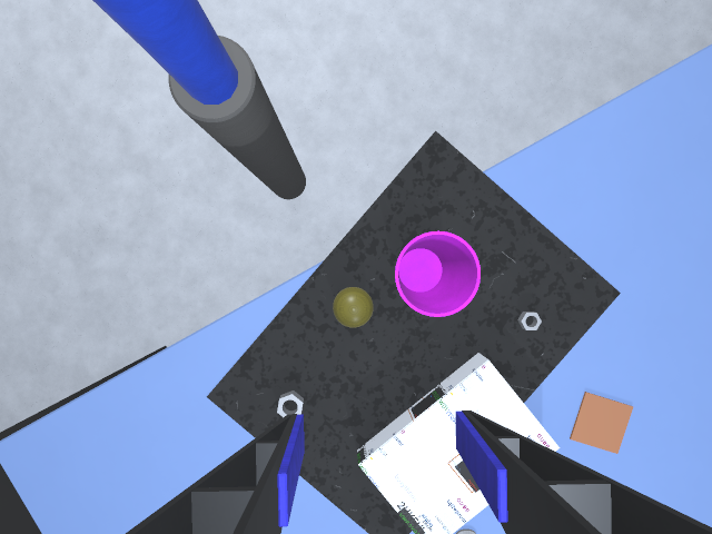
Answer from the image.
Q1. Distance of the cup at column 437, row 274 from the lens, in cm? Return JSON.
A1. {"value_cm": 49.3}

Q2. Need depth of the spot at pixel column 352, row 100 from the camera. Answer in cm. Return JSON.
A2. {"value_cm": 114.1}

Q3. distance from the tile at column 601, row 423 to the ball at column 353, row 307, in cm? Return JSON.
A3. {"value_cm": 30.8}

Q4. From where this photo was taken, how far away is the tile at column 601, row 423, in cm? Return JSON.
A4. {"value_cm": 50.6}

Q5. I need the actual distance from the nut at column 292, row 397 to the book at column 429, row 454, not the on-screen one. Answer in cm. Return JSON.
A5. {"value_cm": 15.4}

